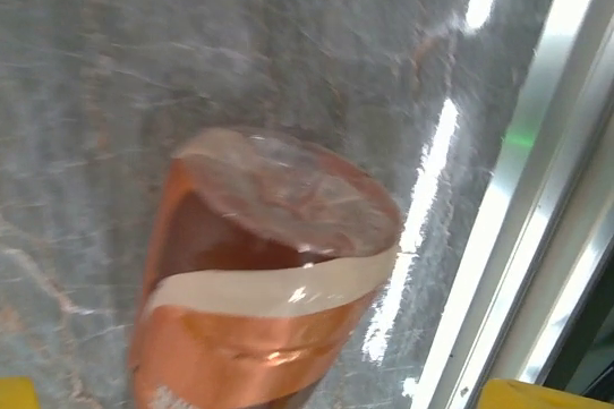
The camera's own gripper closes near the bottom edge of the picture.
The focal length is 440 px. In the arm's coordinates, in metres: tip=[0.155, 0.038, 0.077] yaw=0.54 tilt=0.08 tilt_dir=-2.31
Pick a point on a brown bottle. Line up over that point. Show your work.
Brown bottle: pixel (252, 303)
Going straight down, the gripper lands at: (260, 371)
Error right in the image ≈ -0.003 m
Error up in the image ≈ 0.019 m
Image right, in the arm's axes = (cos(yaw), sin(yaw)) = (cos(0.54), sin(0.54)) = (0.858, 0.514)
Image up, in the arm's axes = (-sin(yaw), cos(yaw)) = (-0.514, 0.858)
Move = error right × image right + error up × image up = -0.003 × (0.858, 0.514) + 0.019 × (-0.514, 0.858) = (-0.012, 0.015) m
Target = tip + move = (0.155, 0.038) + (-0.012, 0.015) = (0.143, 0.053) m
Length of the move = √((-0.012)² + 0.015²) = 0.019 m
Lined up before the move (within 0.02 m)? 0.019 < 0.02, so yes
